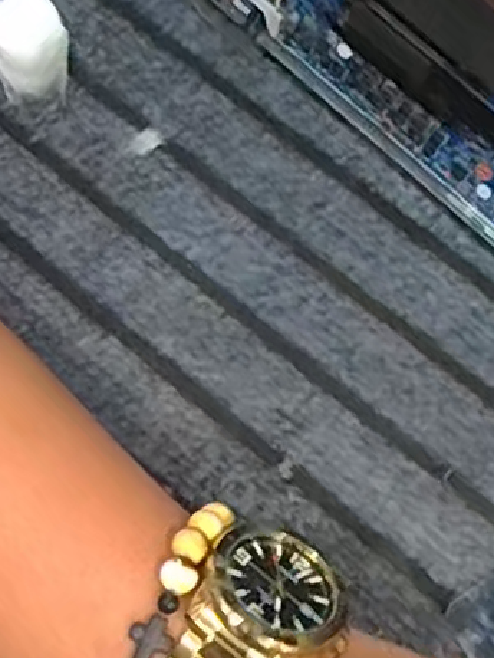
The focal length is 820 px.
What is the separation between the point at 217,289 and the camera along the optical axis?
0.32m

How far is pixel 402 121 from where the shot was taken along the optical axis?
0.31m

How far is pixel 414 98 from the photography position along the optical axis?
300 mm

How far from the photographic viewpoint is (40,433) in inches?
9.17

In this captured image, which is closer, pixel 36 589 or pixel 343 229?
pixel 36 589

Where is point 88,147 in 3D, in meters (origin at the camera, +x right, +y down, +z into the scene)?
(-0.064, -0.073, 0.337)

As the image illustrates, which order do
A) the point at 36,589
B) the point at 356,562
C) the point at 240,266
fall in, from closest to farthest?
the point at 36,589
the point at 356,562
the point at 240,266

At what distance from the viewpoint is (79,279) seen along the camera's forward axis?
320 mm

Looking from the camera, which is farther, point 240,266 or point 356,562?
point 240,266

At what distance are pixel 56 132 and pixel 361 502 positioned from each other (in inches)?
7.47

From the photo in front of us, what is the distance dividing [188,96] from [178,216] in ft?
0.18

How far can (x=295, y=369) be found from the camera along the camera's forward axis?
12.26 inches

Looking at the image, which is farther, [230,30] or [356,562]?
[230,30]

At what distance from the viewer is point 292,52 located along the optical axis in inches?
13.06

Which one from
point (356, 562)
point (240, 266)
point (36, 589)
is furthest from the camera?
point (240, 266)

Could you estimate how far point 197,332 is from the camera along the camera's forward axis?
31.4 centimetres

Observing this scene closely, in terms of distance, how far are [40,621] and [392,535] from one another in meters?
0.14

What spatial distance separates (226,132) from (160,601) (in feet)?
0.65

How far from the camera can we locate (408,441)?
304 mm

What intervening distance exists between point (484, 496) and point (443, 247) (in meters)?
0.10

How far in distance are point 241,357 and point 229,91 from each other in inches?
4.52

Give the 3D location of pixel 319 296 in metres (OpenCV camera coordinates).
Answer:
(0.028, -0.012, 0.321)

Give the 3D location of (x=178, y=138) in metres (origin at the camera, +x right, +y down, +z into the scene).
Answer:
(-0.028, -0.077, 0.338)
